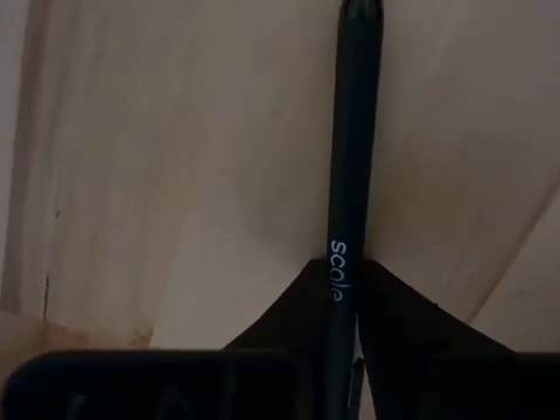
Q1. How far away does the black pen at (x=352, y=152) sit from the point where this was shot? Use millimeters.
A1. 89

Q2. Tell me which of pixel (x=496, y=106) and pixel (x=503, y=303) is more distant from the lens.
A2. pixel (x=503, y=303)

Q3. pixel (x=491, y=181) further from lens than pixel (x=364, y=392)
A3. Nope.

Q4. Less than 200 millimetres from the camera: is that where pixel (x=0, y=256) is?
A4. Yep.

